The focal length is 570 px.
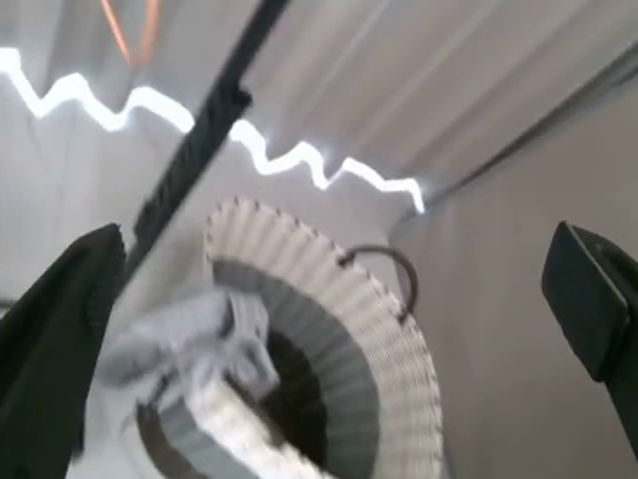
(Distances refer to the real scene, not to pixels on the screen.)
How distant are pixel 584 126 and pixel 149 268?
1.041 metres

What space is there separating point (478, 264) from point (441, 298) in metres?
0.140

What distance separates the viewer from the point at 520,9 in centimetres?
124.2

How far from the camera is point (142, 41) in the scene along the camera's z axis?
1.156 meters

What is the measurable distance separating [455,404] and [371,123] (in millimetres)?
768

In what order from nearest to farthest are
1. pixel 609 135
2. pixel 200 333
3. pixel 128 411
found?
1. pixel 200 333
2. pixel 128 411
3. pixel 609 135

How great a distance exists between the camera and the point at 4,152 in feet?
3.820

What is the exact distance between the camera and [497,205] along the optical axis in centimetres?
149.7

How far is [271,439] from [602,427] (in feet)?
2.623

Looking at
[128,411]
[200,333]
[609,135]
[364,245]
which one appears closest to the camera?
[200,333]

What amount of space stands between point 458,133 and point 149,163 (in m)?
0.850

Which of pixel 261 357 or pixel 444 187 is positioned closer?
pixel 261 357

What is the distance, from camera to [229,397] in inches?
28.78

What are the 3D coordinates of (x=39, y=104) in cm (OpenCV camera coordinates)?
(-63.4, -30.7, 125.0)

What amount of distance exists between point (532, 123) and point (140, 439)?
1.250m

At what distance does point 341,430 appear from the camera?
1.058m

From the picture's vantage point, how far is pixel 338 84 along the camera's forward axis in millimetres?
1394

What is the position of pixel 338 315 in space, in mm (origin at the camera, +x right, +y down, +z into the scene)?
(32, 136, 1016)

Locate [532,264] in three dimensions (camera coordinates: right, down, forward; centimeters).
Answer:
(51.0, 6.1, 138.4)

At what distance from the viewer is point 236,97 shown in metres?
0.531

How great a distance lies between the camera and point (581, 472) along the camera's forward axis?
119.8 cm

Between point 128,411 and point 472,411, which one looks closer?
point 128,411

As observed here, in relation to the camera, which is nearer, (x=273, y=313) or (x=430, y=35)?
(x=273, y=313)
